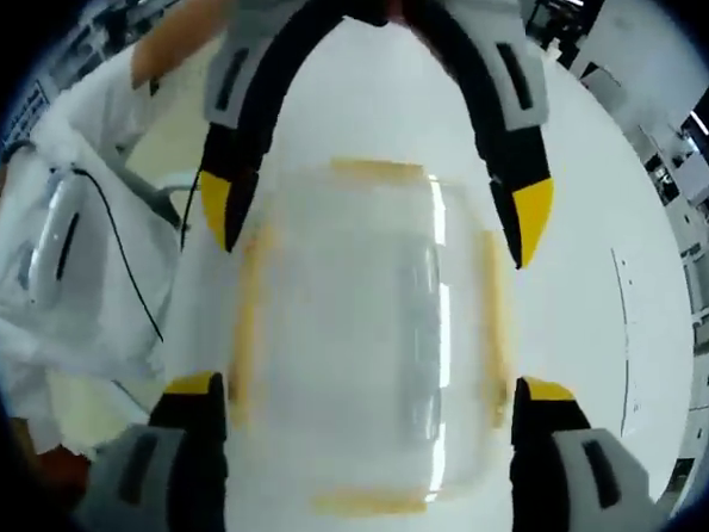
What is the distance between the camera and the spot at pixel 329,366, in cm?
18.3cm or so.
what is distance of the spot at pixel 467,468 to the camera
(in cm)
That's 14.7cm.
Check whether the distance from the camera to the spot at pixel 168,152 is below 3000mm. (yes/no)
Yes.
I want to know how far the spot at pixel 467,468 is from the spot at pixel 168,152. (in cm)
Estimated: 198.0cm.
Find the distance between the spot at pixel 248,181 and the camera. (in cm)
10.3cm or so.
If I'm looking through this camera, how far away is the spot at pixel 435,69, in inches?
Approximately 14.4in.
